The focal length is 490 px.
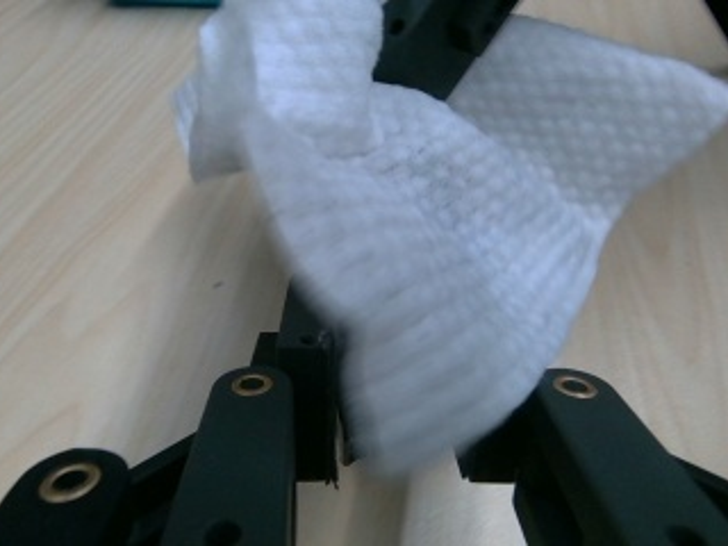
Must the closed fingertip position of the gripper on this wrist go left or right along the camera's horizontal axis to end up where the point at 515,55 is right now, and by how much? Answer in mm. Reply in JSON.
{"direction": "right", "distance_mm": 23}

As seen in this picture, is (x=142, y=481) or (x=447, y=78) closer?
(x=142, y=481)

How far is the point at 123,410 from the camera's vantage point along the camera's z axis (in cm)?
12.8

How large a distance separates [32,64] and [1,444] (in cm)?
20.0

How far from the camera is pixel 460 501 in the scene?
121 millimetres

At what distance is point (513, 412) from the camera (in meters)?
0.073

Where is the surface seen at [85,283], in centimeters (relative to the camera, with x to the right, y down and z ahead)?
(-9.0, 0.3, 15.3)

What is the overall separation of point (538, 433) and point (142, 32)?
284mm

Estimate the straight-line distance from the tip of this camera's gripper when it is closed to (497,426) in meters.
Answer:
0.046

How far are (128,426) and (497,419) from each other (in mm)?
99

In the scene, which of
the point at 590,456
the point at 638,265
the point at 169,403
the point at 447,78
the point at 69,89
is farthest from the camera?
the point at 69,89

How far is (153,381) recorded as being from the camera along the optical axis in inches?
5.29

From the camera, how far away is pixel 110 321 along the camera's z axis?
0.145m

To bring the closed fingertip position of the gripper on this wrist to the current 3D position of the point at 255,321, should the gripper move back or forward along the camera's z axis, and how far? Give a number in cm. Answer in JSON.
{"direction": "forward", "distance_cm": 3.6}

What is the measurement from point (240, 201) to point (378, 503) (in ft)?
0.377

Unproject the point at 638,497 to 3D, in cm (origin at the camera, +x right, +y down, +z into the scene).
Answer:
(2.8, 2.3, 5.1)

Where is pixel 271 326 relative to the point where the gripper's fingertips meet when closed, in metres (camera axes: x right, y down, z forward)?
(-0.032, 0.010, 0.035)

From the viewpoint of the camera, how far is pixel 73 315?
0.146 metres

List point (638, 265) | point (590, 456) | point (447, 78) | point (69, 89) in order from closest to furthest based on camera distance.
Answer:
1. point (590, 456)
2. point (447, 78)
3. point (638, 265)
4. point (69, 89)

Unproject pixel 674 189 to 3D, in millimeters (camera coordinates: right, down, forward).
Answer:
(123, -33, 202)

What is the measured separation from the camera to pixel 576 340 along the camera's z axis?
0.153 m

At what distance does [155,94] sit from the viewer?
0.731 ft

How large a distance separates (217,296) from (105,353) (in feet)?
0.118

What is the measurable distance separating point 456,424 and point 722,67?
0.298 meters

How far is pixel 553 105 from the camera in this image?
9.1 centimetres

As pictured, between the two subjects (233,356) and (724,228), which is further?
(724,228)

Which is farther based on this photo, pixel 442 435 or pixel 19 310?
pixel 19 310
